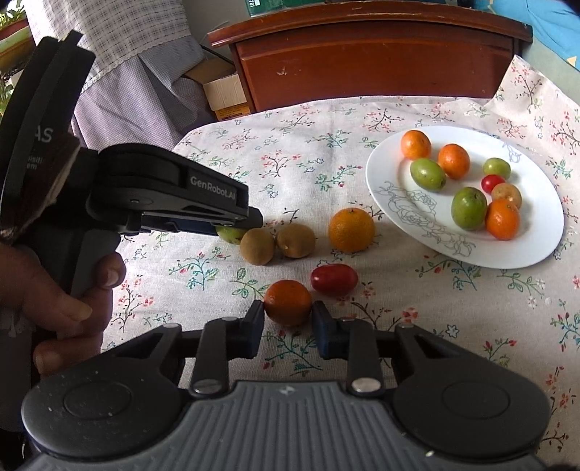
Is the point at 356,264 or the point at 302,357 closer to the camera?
the point at 302,357

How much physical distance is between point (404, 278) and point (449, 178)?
12.5cm

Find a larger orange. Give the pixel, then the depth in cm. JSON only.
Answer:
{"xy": [350, 230], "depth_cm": 18.3}

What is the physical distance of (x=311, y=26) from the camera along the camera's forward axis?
0.927 feet

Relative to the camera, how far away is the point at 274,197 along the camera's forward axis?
0.861 feet

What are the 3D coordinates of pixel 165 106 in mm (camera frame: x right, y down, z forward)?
(-264, -300, 492)

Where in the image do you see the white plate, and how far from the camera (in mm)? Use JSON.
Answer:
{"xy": [416, 221], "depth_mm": 186}

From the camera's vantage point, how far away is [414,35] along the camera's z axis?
25.6 centimetres

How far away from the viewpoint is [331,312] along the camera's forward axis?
0.553 ft

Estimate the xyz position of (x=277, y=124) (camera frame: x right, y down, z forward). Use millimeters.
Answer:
(-12, -179, 377)

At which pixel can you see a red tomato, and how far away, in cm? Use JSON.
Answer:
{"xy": [334, 278], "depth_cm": 16.9}

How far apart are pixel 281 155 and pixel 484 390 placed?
309 mm

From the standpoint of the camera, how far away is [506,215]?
0.15m

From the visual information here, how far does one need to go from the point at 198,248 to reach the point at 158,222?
0.176 ft

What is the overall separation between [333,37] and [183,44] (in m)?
0.42

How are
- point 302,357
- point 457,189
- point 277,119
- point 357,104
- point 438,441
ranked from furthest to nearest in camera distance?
point 277,119
point 357,104
point 457,189
point 302,357
point 438,441

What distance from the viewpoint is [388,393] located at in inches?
2.13

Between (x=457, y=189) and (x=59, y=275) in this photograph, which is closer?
(x=59, y=275)

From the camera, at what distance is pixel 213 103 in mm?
530

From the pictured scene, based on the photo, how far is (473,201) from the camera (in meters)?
0.16
